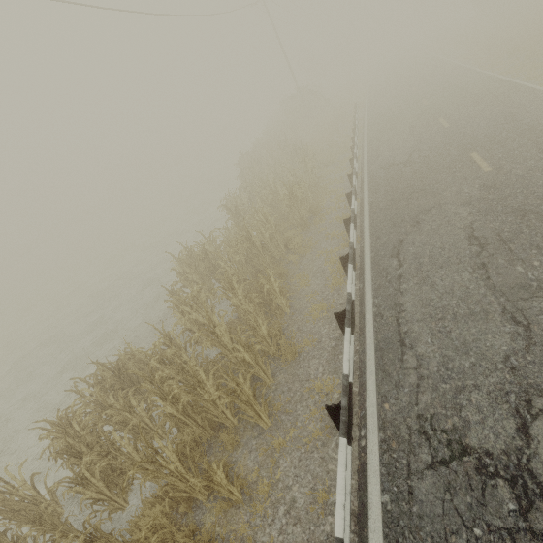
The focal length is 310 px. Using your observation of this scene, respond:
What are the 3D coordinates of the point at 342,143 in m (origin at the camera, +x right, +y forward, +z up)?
(4.77, 20.87, 8.51)

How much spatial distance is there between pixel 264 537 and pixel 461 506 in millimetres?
2642

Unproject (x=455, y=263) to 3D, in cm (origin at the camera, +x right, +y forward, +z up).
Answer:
(398, 663, 17)

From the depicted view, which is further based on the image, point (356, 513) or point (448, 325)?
point (448, 325)

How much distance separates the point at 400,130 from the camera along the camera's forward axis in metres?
16.5

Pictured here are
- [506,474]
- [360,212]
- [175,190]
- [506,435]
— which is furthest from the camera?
[175,190]

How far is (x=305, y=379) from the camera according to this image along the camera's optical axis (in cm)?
619

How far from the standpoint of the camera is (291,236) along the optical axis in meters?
11.2

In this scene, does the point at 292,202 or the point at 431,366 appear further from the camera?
the point at 292,202

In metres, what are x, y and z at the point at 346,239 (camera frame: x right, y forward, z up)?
(2.43, 9.98, 1.00)

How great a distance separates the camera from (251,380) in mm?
6848

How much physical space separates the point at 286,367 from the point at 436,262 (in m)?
4.12

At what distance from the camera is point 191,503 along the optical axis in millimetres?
5107

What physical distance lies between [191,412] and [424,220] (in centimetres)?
755

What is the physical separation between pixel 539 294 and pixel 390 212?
5289 mm

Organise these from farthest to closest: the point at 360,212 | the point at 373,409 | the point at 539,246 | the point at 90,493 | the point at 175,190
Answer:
the point at 175,190
the point at 360,212
the point at 539,246
the point at 90,493
the point at 373,409

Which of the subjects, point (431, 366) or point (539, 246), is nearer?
point (431, 366)

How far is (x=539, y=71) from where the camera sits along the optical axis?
15010mm

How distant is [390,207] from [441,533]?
865 centimetres
